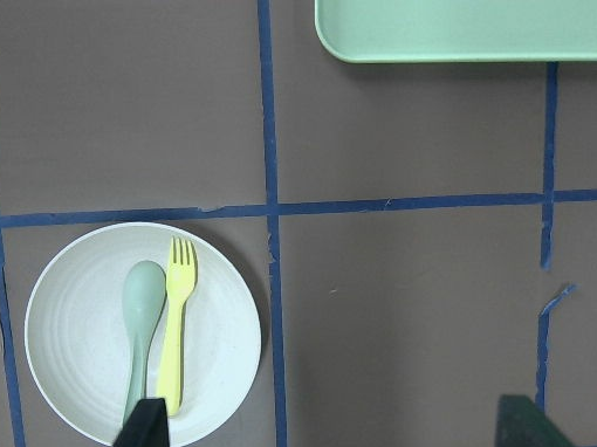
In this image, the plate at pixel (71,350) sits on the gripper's left.
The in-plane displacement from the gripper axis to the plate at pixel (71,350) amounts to 21.0 centimetres to the left and 8.8 centimetres down.
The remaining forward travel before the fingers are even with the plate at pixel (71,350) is 30.2 centimetres.
